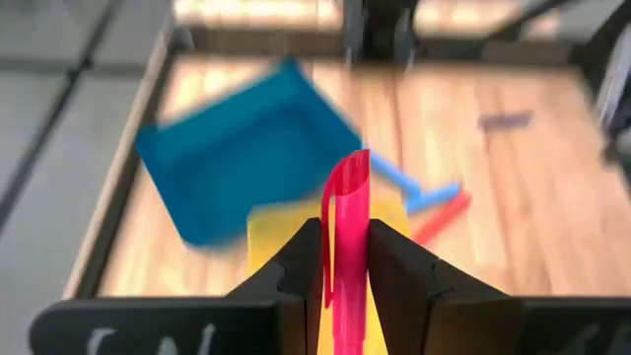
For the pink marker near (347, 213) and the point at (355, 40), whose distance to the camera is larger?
the point at (355, 40)

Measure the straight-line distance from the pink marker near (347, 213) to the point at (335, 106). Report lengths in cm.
45.1 cm

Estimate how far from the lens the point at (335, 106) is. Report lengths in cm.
53.0 cm

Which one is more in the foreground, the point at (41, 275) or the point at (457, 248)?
the point at (457, 248)

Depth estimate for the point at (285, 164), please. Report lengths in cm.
48.4 cm

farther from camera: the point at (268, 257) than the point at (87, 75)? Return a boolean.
false

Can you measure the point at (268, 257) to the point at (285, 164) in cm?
14.5 cm

